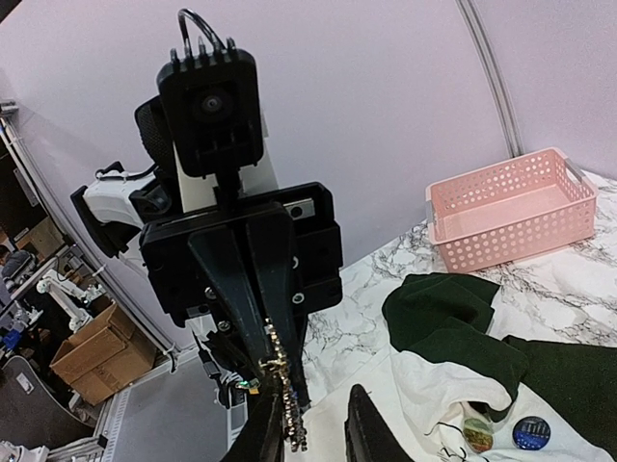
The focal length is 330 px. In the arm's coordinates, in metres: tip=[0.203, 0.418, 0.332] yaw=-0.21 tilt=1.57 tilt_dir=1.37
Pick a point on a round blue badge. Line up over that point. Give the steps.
Round blue badge: pixel (532, 430)
Spot straight below the gripper: (313, 399)
Gap right in the image ≈ 0.107 m
Gap up in the image ≈ 0.071 m, after correcting for the viewing angle (in raw pixels, the point is below the landing spot)
Image right, in the arm's axes = (cos(yaw), sin(yaw)) = (cos(-0.21), sin(-0.21)) = (0.978, -0.208)
Image up, in the arm's axes = (-sin(yaw), cos(yaw)) = (0.208, 0.978)
Move = gap right * image right + gap up * image up = 0.107 * (0.978, -0.208) + 0.071 * (0.208, 0.978) = (0.119, 0.047) m
Target = tip + move = (0.203, 0.418) + (0.119, 0.047) = (0.322, 0.465) m
Distance to move = sqrt(0.119^2 + 0.047^2) = 0.128 m
Lined up before the move (within 0.02 m)? 0.128 >= 0.02, so no
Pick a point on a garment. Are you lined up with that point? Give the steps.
Garment: pixel (438, 315)
Spot straight below the gripper: (313, 399)
Gap right in the image ≈ 0.062 m
Gap up in the image ≈ 0.283 m
Image right, in the arm's axes = (cos(yaw), sin(yaw)) = (cos(-0.21), sin(-0.21)) = (0.978, -0.208)
Image up, in the arm's axes = (-sin(yaw), cos(yaw)) = (0.208, 0.978)
Move = gap right * image right + gap up * image up = 0.062 * (0.978, -0.208) + 0.283 * (0.208, 0.978) = (0.119, 0.264) m
Target = tip + move = (0.203, 0.418) + (0.119, 0.264) = (0.322, 0.682) m
Distance to move = sqrt(0.119^2 + 0.264^2) = 0.290 m
Lined up (within 0.02 m)? 0.290 >= 0.02, so no
